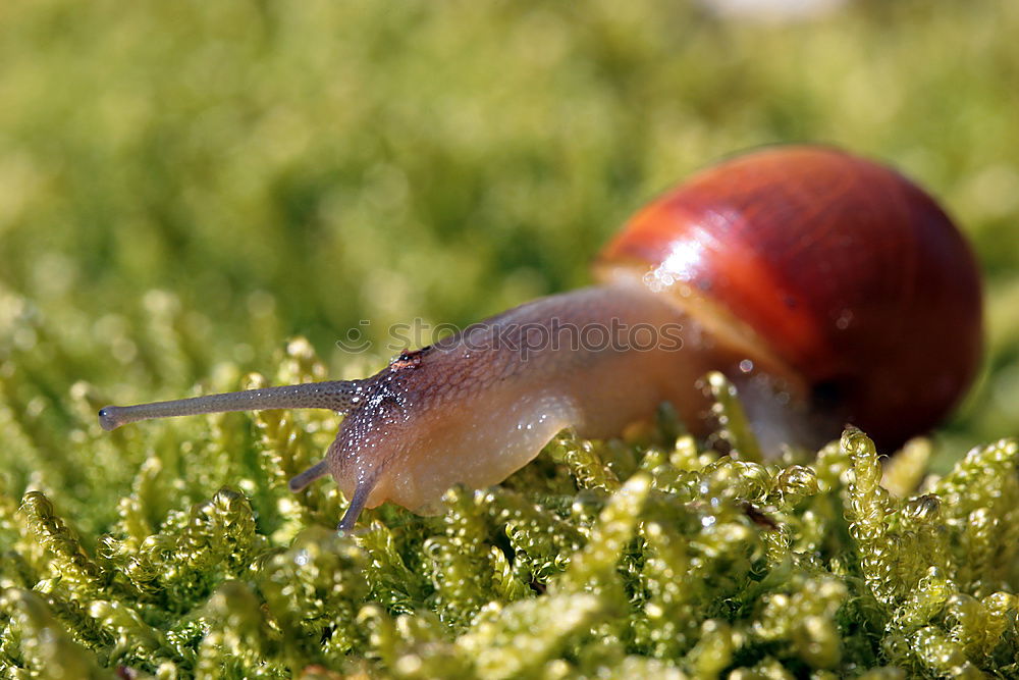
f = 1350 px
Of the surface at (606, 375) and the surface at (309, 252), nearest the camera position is the surface at (606, 375).
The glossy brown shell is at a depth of 2.7 inches.
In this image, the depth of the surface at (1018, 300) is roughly 3.4 inches.
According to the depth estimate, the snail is 2.8 inches from the camera.
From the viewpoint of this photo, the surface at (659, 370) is 2.7 inches away.
